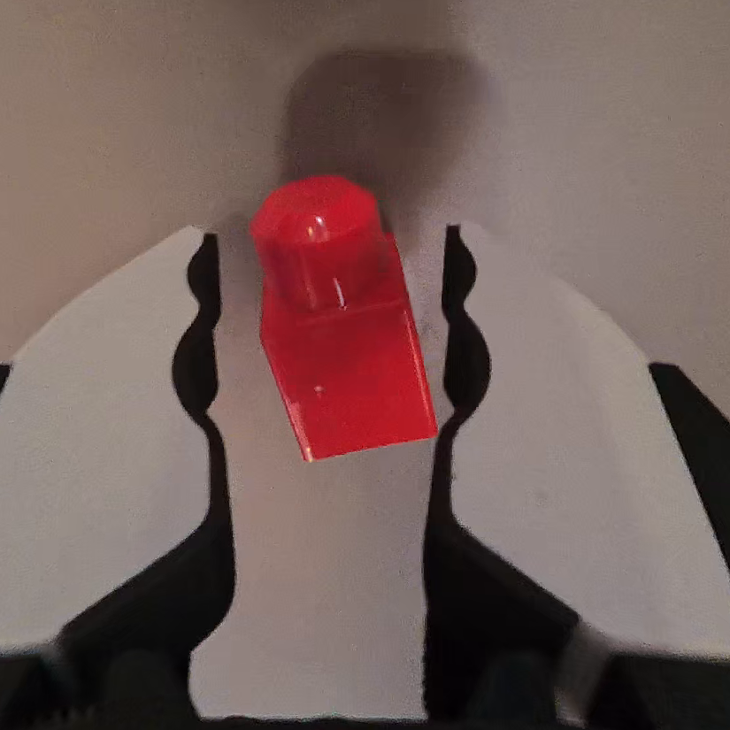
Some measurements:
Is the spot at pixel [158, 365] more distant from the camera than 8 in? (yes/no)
no
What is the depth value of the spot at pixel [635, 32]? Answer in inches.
5.6
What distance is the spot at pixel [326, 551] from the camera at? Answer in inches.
9.4
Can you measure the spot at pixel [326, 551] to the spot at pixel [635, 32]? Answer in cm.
17.4
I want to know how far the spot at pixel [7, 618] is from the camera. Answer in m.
0.065
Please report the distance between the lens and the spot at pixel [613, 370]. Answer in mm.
93
